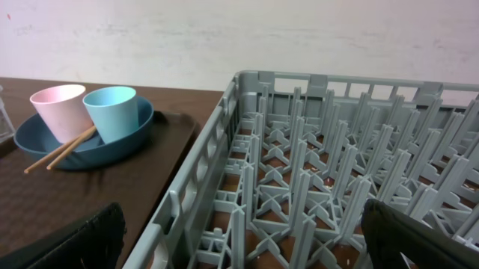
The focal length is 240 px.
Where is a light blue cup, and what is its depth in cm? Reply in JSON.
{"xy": [118, 107], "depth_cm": 35.5}
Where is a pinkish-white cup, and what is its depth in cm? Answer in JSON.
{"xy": [57, 101], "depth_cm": 35.6}
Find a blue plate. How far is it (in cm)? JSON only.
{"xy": [95, 153], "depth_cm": 33.3}
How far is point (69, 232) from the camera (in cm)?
6.9
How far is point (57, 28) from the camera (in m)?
0.611
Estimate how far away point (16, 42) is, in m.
0.649
